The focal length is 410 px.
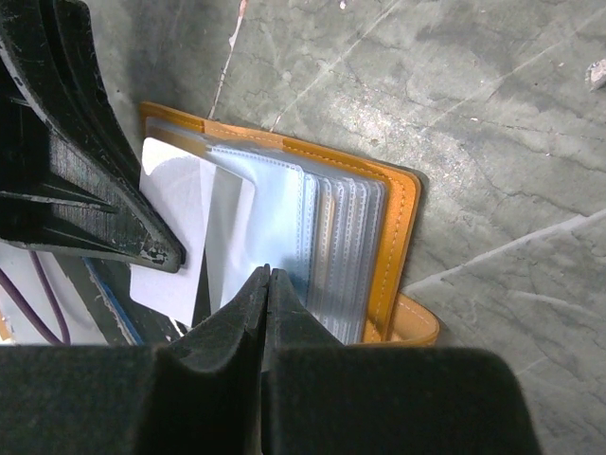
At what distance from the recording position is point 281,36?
5.93 inches

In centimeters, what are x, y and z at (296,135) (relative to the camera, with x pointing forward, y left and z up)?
(15.8, 0.3, 3.5)

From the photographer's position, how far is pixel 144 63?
8.50 inches

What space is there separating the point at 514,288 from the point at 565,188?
0.102ft

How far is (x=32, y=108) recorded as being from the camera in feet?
0.526

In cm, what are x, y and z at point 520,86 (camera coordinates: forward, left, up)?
(10.5, -5.5, 3.6)

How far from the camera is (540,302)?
0.115 metres

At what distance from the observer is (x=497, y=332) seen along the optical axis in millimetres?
125

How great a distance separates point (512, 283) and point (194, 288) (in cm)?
12.9

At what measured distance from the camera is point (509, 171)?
0.111 m

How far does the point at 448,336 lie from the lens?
0.447ft

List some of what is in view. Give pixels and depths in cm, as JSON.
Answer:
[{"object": "thin grey-silver card", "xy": [230, 227], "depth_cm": 16.4}]

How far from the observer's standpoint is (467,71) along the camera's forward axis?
112 millimetres

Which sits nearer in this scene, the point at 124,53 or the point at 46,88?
the point at 46,88

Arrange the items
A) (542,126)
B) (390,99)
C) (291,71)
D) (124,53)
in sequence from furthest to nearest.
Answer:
1. (124,53)
2. (291,71)
3. (390,99)
4. (542,126)

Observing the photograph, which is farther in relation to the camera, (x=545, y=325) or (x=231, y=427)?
(x=545, y=325)

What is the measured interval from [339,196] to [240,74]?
0.252ft

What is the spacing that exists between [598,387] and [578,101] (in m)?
0.074
